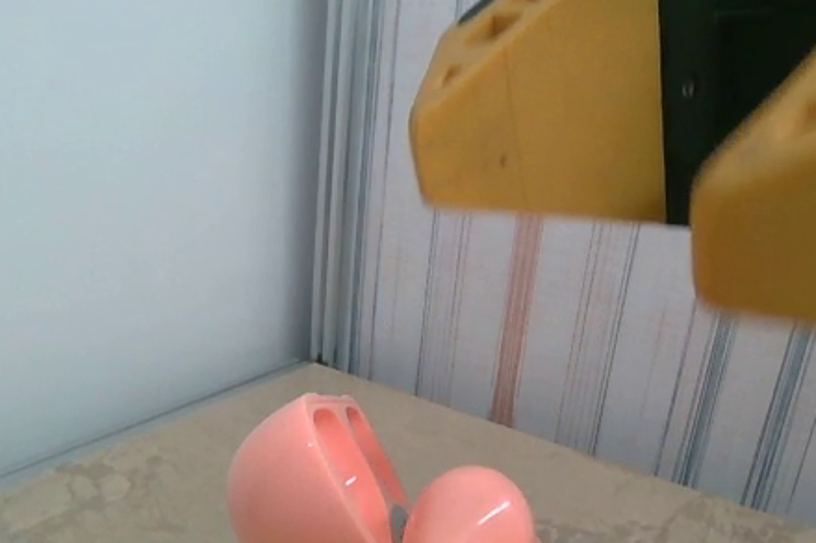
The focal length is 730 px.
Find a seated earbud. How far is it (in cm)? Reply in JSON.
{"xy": [470, 525], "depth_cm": 8.2}
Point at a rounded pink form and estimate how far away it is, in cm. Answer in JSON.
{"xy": [314, 482], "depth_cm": 8.1}
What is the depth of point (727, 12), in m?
0.149
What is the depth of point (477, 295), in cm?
84.9
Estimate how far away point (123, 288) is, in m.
0.739
